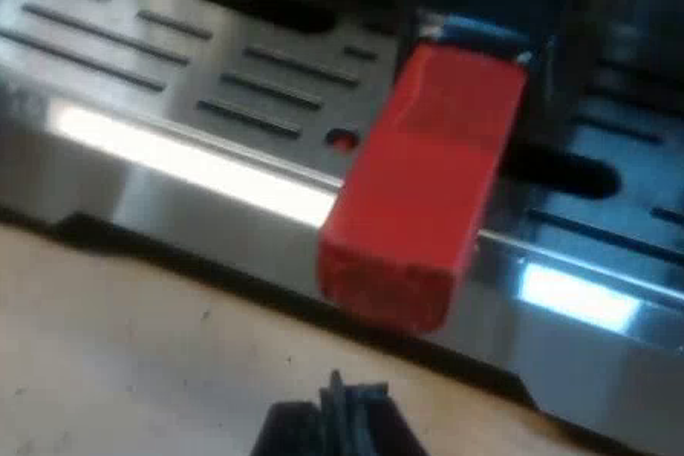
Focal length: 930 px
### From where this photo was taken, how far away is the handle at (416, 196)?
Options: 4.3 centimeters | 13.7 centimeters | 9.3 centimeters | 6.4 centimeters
13.7 centimeters

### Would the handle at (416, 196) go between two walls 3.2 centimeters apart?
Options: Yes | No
Yes

